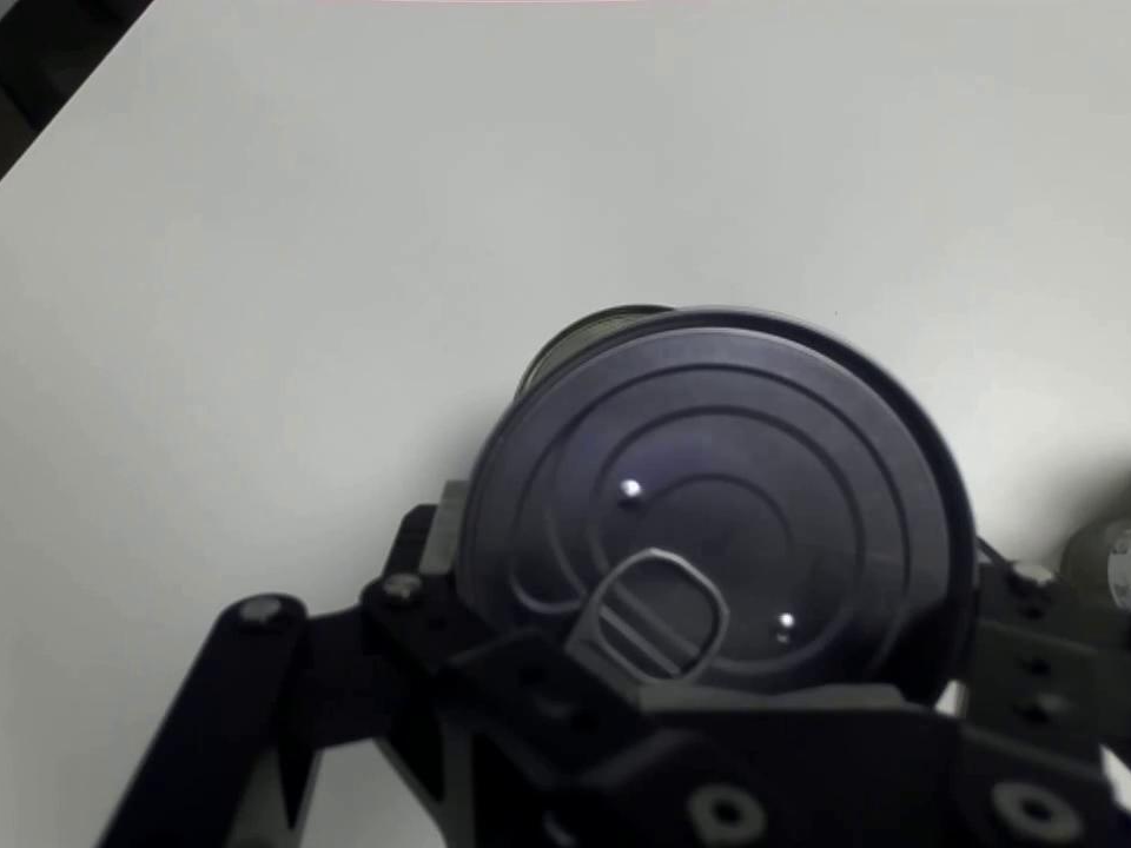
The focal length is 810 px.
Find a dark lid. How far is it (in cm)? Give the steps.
Location: (719, 455)
Edge pixels: (473, 478), (969, 520)
Apparent size = √((969 - 473)² + (520 - 478)²) = 498 px
Real size ≈ 8.2 cm
Distance = focal length × real size / apparent size = 810 × 8.2 / 498 = 13.3 cm
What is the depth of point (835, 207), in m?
0.341
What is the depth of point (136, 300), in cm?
38.6
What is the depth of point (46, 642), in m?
0.361
